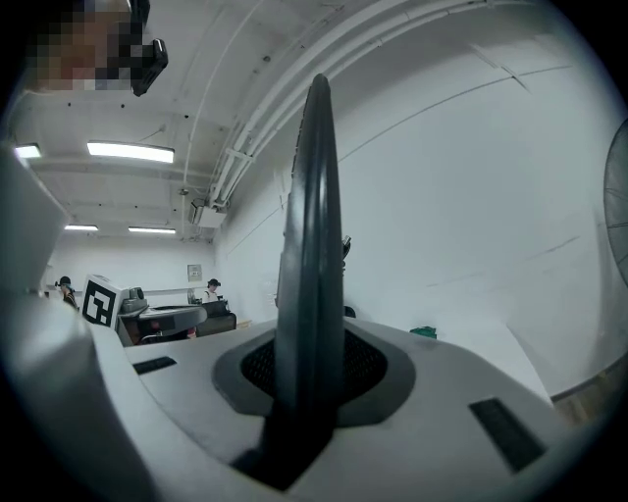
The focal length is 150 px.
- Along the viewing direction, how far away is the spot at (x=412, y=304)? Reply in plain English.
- The camera is 468 mm from the spot at (x=412, y=304).
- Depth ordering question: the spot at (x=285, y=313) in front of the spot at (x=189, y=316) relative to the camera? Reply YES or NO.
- YES
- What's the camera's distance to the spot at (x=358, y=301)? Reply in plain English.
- Close to 676 mm.
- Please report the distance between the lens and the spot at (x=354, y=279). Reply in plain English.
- Somewhere near 679 mm.
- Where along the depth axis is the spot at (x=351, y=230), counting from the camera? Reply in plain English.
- Somewhere near 656 mm.
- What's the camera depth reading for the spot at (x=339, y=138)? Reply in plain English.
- Close to 618 mm.
